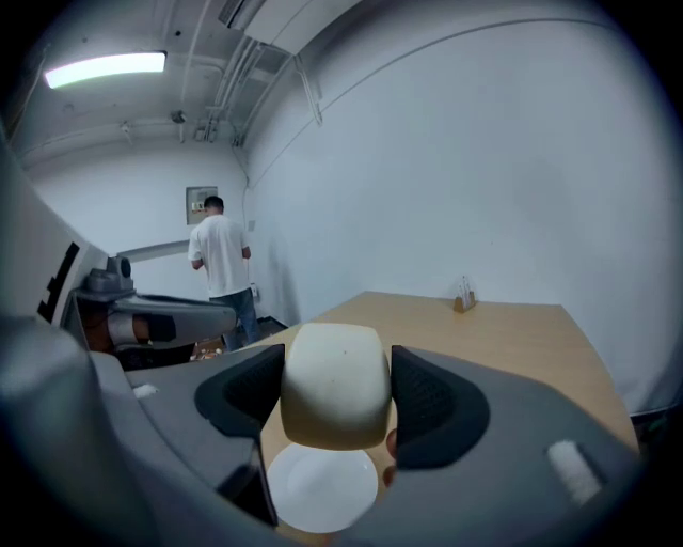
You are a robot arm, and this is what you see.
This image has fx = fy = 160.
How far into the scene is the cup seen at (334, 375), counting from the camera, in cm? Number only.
7.2
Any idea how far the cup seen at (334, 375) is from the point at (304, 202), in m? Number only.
1.288
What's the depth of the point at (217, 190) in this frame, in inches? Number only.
68.4
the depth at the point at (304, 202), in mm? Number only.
1183
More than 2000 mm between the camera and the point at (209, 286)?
no
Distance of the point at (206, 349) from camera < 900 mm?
no
